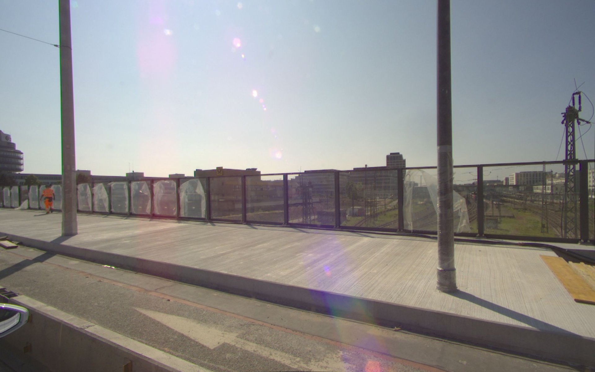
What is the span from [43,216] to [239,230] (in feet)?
42.6

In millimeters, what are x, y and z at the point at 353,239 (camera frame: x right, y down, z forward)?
(1452, 1190, 7919)

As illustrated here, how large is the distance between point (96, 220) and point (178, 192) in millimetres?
3836

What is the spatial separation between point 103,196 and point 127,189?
2.51 m

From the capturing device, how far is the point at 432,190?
8.41m

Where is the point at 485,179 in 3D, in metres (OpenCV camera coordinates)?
(4.80, -0.30, 7.77)

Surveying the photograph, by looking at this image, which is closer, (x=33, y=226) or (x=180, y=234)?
(x=180, y=234)

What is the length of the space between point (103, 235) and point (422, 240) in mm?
9457

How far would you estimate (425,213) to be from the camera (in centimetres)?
850

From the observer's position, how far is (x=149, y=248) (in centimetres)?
737

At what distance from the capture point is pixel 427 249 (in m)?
6.62

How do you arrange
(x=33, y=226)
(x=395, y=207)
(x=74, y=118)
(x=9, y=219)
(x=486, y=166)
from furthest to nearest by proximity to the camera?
(x=9, y=219) > (x=33, y=226) > (x=74, y=118) > (x=395, y=207) > (x=486, y=166)

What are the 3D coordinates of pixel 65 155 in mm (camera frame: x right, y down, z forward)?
(-7492, -1130, 9829)

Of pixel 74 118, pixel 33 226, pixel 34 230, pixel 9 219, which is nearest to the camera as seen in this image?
pixel 74 118

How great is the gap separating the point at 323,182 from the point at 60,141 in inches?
338

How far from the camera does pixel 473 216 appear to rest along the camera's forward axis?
792 cm

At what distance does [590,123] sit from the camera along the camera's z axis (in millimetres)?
15803

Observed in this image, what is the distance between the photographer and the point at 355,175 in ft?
31.0

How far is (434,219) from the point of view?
8388mm

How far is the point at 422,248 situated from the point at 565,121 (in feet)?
51.4

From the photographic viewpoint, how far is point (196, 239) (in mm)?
8461

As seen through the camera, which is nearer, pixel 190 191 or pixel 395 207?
pixel 395 207

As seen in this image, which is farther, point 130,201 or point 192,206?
point 130,201
